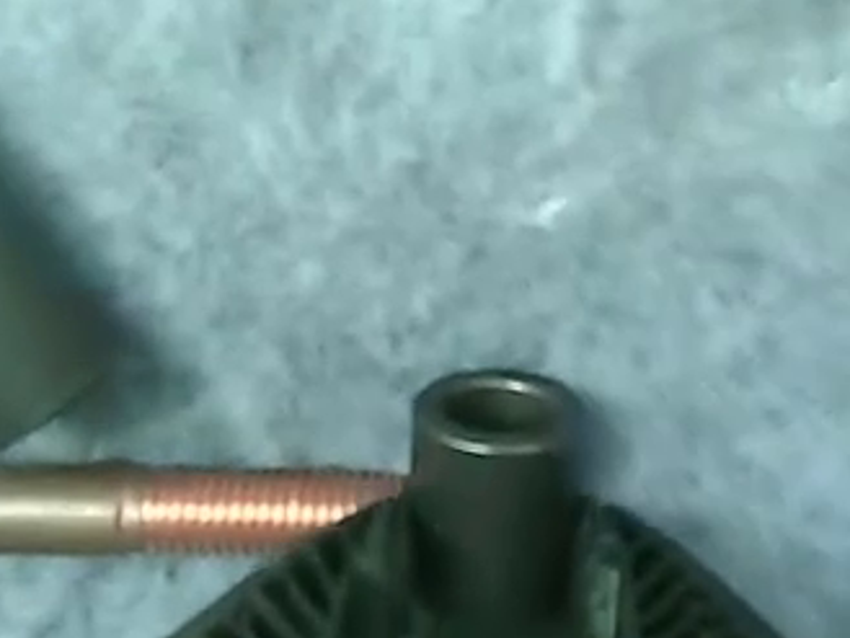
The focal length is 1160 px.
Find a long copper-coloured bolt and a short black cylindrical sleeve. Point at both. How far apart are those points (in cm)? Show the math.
Long copper-coloured bolt: at (42, 510), depth ≈ 11.5 cm
Short black cylindrical sleeve: at (494, 476), depth ≈ 10.7 cm
Difference in the image plane ≈ 4.5 cm
Depth difference = 11.5 - 10.7 = 0.8 cm
Distance = √(difference in the image plane² + depth difference²) = √(4.5² + 0.8²) = 4.6 cm
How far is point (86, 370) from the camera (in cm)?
10.9
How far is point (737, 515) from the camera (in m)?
0.119
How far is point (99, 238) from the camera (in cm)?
10.8
